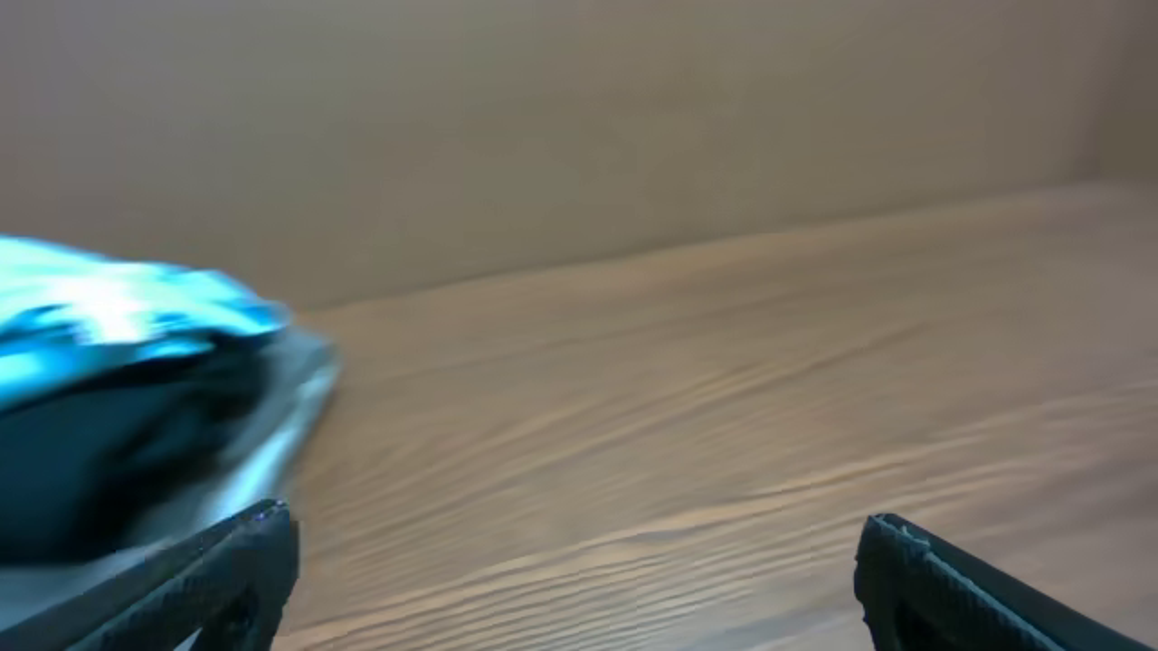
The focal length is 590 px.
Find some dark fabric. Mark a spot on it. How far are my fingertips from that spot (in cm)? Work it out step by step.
Where the fingertips would meet: at (575, 534), depth ≈ 9.5 cm
Dark fabric: at (102, 443), depth ≈ 23.8 cm
Ahead = object depth - fingertip depth = 23.8 - 9.5 = 14.3 cm
Right of the fingertips ≈ -19.5 cm
Down from the fingertips ≈ 1.4 cm
Total distance = sqrt(ahead^2 + right^2 + down^2) = sqrt(14.3^2 + (-19.5)^2 + 1.4^2) = 24.2 cm
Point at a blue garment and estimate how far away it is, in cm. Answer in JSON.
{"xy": [102, 313], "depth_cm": 27.0}
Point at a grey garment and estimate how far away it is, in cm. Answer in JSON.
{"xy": [246, 478], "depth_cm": 32.7}
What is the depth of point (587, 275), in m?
0.63
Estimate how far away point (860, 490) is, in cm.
34.0
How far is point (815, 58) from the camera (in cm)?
66.5
